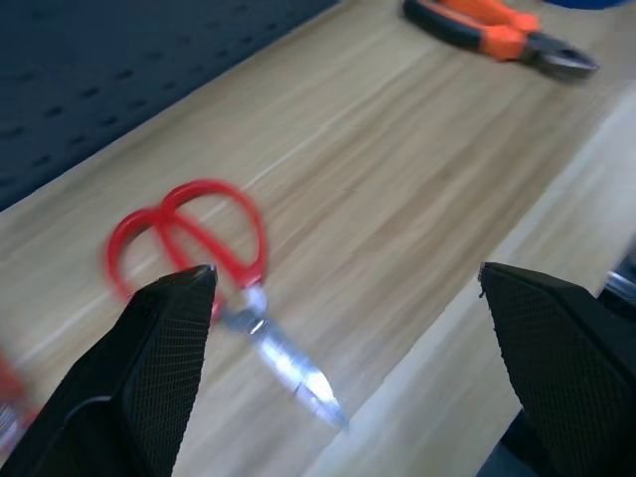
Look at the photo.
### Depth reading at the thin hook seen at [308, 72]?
The camera can't see the thin hook from here.

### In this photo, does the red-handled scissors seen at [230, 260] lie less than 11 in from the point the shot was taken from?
yes

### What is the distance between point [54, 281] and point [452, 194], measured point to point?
approximately 9.5 in

